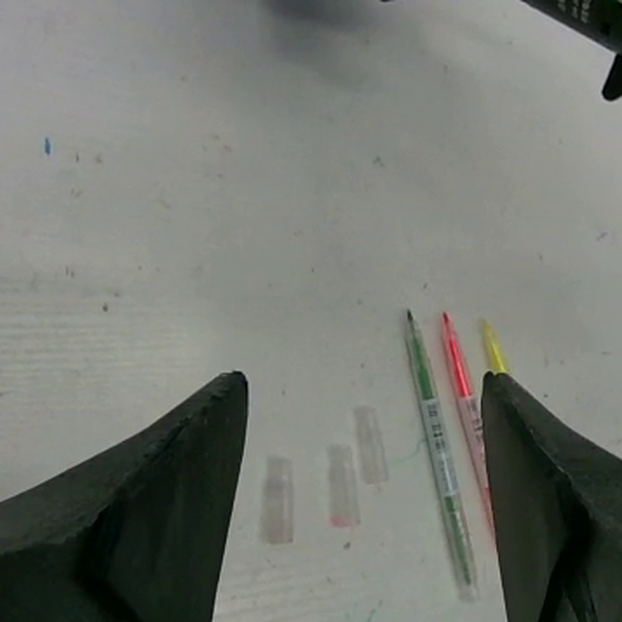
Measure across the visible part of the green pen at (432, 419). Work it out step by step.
True size ≈ 14.6 cm
Edge pixels: (409, 313), (472, 598)
Size in pixels = √((472 - 409)² + (598 - 313)²) = 292 px
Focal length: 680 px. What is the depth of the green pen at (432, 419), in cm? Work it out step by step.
Depth = focal length · true size / size in pixels = 680 · 14.6 / 292 = 34.0 cm
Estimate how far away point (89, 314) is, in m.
0.25
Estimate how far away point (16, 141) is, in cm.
24.4
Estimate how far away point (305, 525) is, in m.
0.29
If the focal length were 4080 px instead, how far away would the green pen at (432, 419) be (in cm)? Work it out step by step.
Depth = focal length · true size / size in pixels = 4080 · 14.6 / 292 = 204.0 cm
